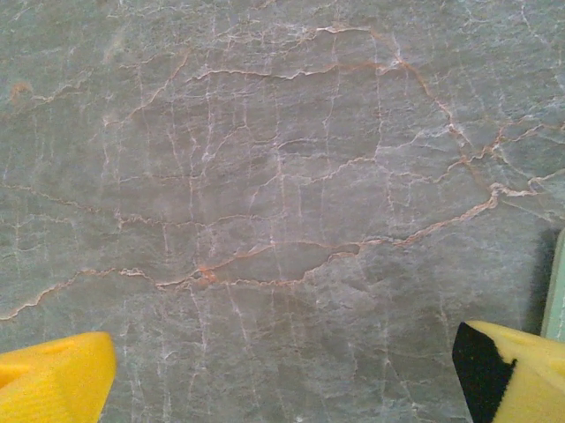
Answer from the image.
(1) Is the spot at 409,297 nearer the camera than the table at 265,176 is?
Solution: yes
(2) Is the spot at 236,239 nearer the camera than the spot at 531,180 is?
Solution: no
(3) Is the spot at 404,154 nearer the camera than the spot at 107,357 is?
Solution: no
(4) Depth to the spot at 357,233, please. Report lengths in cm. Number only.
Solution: 14.1
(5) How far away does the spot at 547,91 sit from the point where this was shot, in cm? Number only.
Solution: 12.6
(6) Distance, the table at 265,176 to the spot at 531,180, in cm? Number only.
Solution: 10.3
